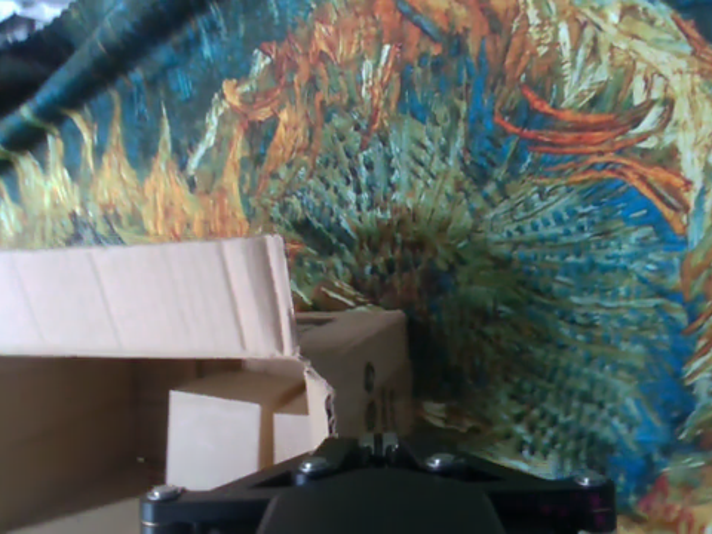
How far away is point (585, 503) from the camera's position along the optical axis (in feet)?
0.381

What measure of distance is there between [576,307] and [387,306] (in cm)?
11.4

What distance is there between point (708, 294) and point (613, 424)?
0.089 metres

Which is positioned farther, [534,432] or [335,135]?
[335,135]

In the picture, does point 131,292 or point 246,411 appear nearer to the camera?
point 131,292

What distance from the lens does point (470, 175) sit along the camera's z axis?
1.287 ft

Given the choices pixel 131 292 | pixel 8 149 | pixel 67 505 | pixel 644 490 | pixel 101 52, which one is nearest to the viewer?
pixel 131 292

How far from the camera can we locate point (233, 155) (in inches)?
17.73

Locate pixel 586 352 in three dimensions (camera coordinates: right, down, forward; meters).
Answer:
(0.131, 0.048, 0.374)

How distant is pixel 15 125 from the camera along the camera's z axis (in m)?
0.480

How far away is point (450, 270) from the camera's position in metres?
0.403

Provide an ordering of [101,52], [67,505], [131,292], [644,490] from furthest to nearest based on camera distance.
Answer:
[101,52], [67,505], [644,490], [131,292]

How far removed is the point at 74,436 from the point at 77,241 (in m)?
0.148

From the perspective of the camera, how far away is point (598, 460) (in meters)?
0.377

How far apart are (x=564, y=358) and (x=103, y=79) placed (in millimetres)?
357

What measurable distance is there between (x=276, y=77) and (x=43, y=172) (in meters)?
0.202

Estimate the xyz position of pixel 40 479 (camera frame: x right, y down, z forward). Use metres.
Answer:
(-0.184, 0.125, 0.406)

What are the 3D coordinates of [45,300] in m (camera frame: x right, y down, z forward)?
(-0.142, 0.015, 0.316)

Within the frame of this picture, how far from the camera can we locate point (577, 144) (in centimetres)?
37.0

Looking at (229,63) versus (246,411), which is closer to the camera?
(246,411)

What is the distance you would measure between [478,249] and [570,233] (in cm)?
5.3

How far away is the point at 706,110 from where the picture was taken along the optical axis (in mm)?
346

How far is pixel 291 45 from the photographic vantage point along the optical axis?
432mm
